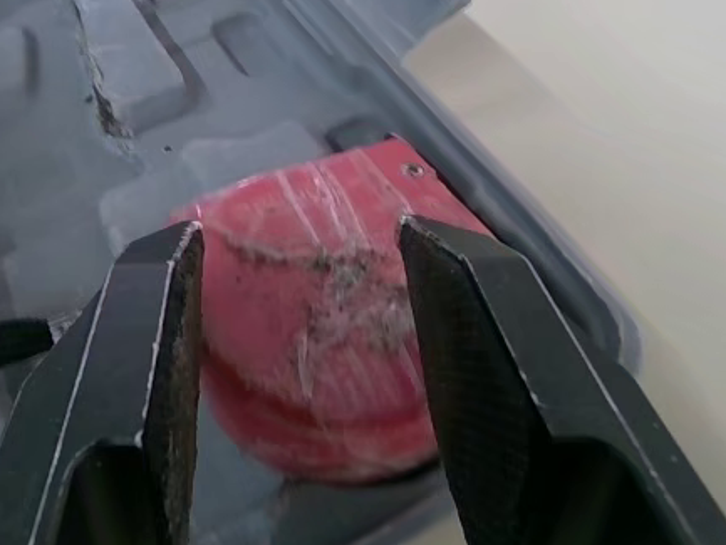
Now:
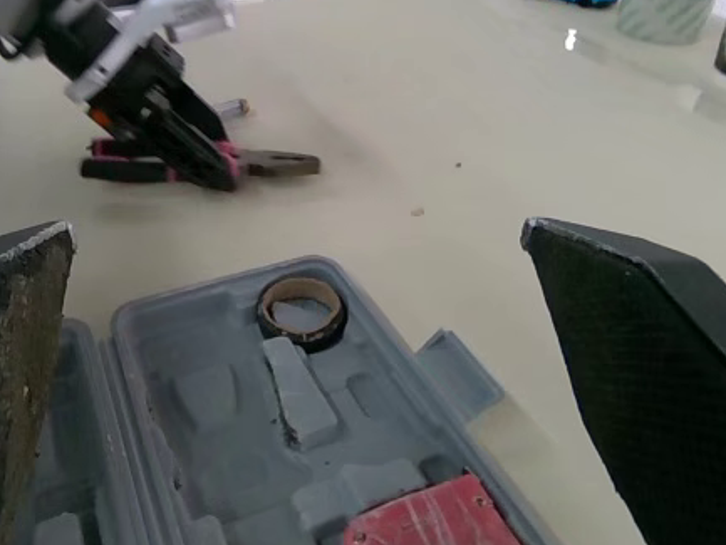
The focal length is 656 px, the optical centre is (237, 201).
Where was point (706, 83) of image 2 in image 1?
out of view
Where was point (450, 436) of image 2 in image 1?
[376, 81]
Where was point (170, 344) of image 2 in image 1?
out of view
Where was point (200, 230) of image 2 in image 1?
out of view
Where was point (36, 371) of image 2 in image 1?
on the gripper
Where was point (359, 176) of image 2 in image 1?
out of view
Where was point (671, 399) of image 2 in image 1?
on the gripper
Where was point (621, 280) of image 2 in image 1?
on the gripper
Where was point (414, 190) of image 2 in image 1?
out of view
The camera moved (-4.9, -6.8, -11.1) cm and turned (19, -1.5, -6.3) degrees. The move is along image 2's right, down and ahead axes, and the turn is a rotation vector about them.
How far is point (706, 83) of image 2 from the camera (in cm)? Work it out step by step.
Match in image 1: out of view, so can't triangulate
Depth by eye ~ 57.4 cm
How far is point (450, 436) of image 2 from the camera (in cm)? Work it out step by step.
Match in image 1: (376, 81)
Lens distortion: small
Without the rotation = (376, 81) rotated by (-19, 1.5, 6.3) degrees = (394, 317)
Parallax in y = 317 - 436 = -119 px
Pixels from centre = 317 - 201 = 116 px
Depth = (focal length * move down - pixels from centre * move ahead) / parallax = (656 * (-6.8) - 116 * (-11.1)) / (-119) = (-4460.8 - (-1287.6)) / (-119) = -3173.2 / (-119) = 26.7 cm
